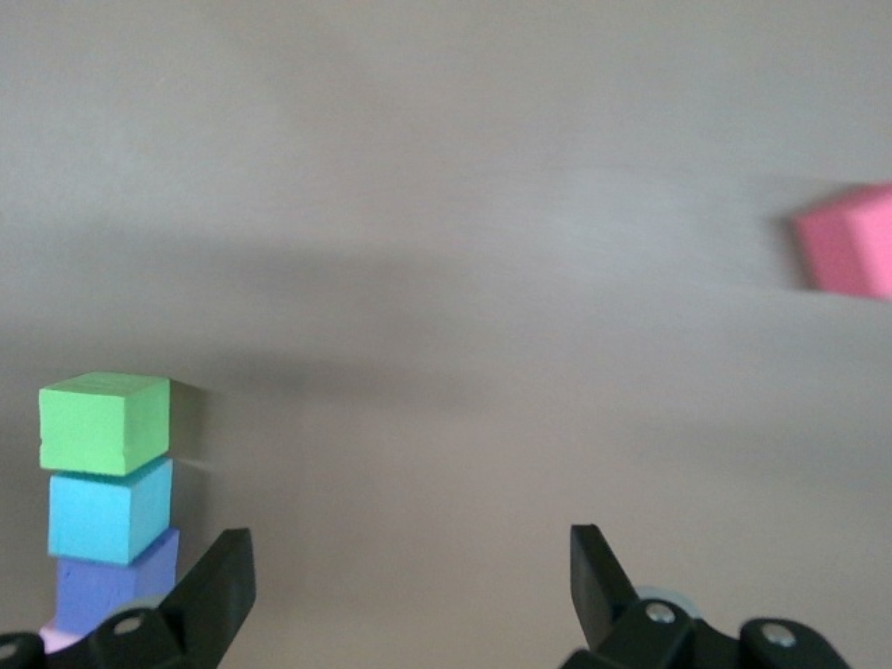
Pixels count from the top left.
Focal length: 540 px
Lining my fingers up with the green block at x=103, y=418 takes a sideways move of 22.3 centimeters to the left.
To reach the light blue block at x=106, y=519, the hand has to go left.
According to the wrist camera, the purple block at x=91, y=588 sits relative to the claw's center line at 14.4 centimeters down.
Depth-wise, along the approach, the light blue block at x=106, y=519 lies in front of the fingers by 20.5 centimeters.
